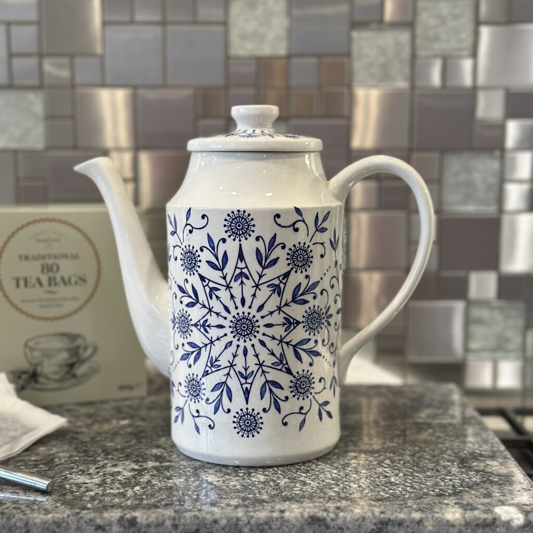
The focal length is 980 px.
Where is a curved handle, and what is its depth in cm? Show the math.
Pixel: (421, 251)
Edges: (341, 382), (394, 157)
Size in the image = sqrt((394 - 341)**2 + (382 - 157)**2) = 231 px
Actual size ~ 14.7 cm
Depth = focal length * actual size / size in the image = 980 * 14.7 / 231 = 62.4 cm
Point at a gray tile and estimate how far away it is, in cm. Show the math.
Pixel: (443, 119)
Edges: (413, 142), (473, 97)
Size in the image = sqrt((473 - 413)**2 + (142 - 97)**2) = 75 px
Actual size ~ 6.2 cm
Depth = focal length * actual size / size in the image = 980 * 6.2 / 75 = 81.0 cm
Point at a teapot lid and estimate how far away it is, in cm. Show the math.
Pixel: (255, 134)
Edges: (189, 140), (318, 138)
Size in the image = sqrt((318 - 189)**2 + (140 - 138)**2) = 129 px
Actual size ~ 8.1 cm
Depth = focal length * actual size / size in the image = 980 * 8.1 / 129 = 61.5 cm
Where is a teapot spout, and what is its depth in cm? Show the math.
Pixel: (135, 263)
Edges: (101, 157), (167, 375)
Size in the image = sqrt((167 - 101)**2 + (375 - 157)**2) = 228 px
Actual size ~ 15.1 cm
Depth = focal length * actual size / size in the image = 980 * 15.1 / 228 = 64.9 cm
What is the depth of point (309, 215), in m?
0.603
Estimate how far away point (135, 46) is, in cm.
79.3
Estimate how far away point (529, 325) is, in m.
0.827
